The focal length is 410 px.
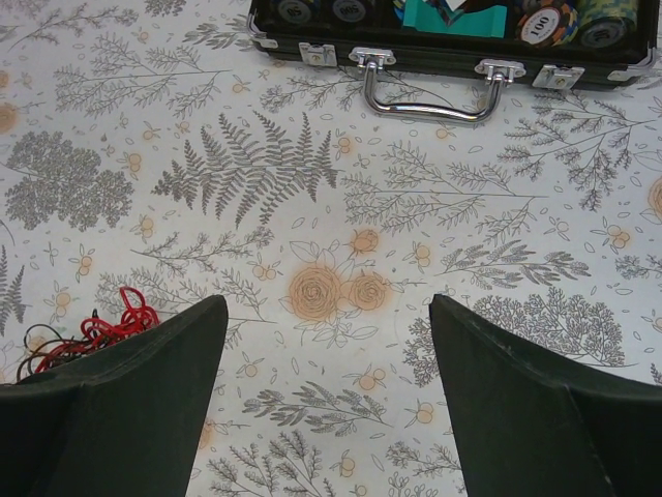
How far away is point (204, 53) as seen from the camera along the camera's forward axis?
358mm

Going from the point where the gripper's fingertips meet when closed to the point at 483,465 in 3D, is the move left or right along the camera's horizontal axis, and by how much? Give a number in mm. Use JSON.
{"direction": "right", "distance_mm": 38}

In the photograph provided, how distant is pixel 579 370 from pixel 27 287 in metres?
0.405

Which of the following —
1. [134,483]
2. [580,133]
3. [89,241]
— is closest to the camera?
[134,483]

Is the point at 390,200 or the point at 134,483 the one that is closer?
the point at 134,483

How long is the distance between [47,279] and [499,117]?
397mm

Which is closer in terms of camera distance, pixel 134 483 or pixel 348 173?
pixel 134 483

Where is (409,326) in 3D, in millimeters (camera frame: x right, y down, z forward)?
(58, 55, 305)

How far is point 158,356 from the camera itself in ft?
0.300

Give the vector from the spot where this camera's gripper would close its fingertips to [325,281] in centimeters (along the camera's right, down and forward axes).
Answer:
(-0.3, 0.3, 16.7)

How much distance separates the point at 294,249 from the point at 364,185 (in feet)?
0.247

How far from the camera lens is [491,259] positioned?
30.5cm

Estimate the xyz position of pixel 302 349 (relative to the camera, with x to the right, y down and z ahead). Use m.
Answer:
(-0.022, 0.073, 0.311)

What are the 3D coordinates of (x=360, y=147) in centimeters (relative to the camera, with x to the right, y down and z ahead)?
(2.4, -8.5, 32.9)

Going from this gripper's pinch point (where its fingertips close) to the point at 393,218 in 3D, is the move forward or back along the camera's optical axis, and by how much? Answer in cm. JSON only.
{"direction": "forward", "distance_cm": 16.9}

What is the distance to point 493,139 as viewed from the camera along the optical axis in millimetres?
319

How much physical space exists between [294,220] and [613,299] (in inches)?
9.64

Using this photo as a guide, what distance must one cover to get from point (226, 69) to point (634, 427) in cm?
37.6

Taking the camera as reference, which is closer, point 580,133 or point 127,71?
point 580,133

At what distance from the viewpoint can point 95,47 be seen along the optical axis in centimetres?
37.1

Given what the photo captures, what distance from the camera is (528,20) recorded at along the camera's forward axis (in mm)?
306

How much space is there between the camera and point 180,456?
105 mm

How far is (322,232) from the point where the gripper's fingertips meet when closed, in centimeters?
17.7

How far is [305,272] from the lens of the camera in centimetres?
31.9

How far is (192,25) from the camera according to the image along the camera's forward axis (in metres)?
0.363

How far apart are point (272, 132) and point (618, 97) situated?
0.275 meters

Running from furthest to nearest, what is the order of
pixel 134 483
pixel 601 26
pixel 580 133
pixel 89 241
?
pixel 89 241 → pixel 580 133 → pixel 601 26 → pixel 134 483
